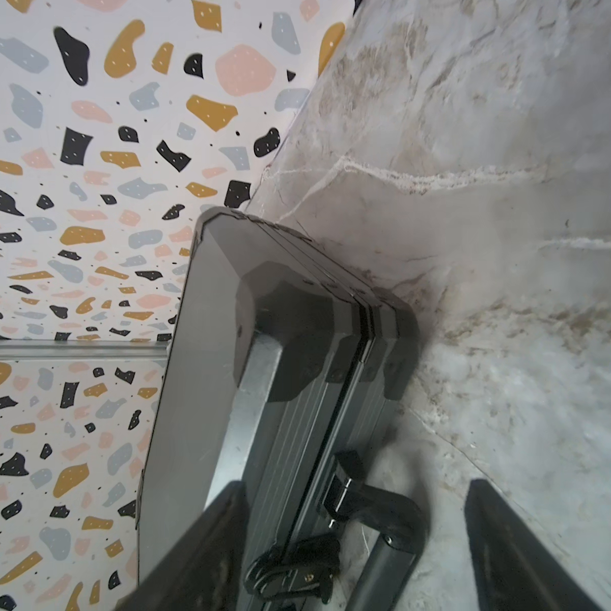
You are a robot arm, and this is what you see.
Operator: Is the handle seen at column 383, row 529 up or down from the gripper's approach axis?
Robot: down
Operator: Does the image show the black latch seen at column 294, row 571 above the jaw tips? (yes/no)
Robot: no
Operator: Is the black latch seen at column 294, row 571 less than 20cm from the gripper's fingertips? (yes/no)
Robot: yes
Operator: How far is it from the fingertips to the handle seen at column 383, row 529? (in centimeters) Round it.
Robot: approx. 12cm
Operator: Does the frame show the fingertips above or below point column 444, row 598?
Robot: above
